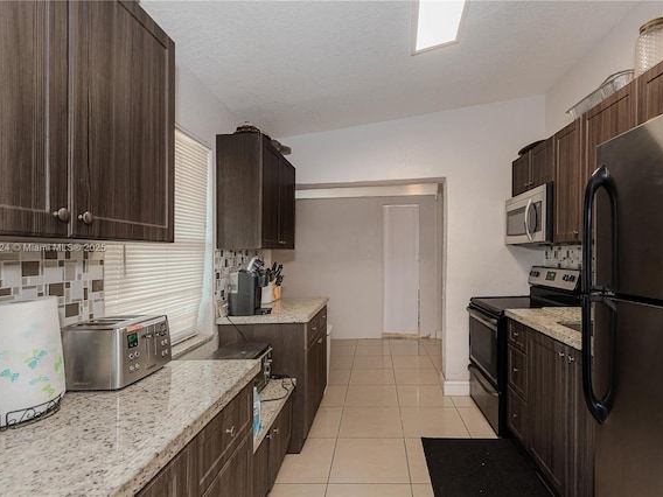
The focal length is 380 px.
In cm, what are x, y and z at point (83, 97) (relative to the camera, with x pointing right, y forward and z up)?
(-70, 108, 43)

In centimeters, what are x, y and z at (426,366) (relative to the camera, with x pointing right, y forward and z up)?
(115, 462, -144)

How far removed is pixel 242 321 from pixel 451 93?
2.62m

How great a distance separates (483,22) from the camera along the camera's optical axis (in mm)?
2318

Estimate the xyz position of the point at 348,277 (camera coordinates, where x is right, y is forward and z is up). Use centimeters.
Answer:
(27, 599, -45)

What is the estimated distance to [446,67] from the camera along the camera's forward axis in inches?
111

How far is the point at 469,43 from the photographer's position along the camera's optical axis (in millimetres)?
2531

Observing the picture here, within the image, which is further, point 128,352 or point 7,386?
point 128,352

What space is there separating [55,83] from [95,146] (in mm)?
188

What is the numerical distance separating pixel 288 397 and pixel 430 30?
2.49m

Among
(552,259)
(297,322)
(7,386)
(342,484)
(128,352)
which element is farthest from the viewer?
(552,259)

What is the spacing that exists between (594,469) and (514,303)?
69.5 inches

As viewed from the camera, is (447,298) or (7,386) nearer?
(7,386)

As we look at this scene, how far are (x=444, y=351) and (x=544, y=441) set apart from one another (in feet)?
5.55

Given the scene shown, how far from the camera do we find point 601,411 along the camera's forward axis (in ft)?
4.75

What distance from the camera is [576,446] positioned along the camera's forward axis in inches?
74.2

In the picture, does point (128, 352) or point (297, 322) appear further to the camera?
point (297, 322)

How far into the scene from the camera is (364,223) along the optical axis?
598 cm

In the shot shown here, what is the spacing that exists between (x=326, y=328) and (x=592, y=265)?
267cm

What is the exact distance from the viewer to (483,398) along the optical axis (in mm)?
3260

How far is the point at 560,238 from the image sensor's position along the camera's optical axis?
275 cm

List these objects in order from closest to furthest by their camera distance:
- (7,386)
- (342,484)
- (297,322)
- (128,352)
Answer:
(7,386), (128,352), (342,484), (297,322)

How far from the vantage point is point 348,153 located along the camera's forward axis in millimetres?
3993
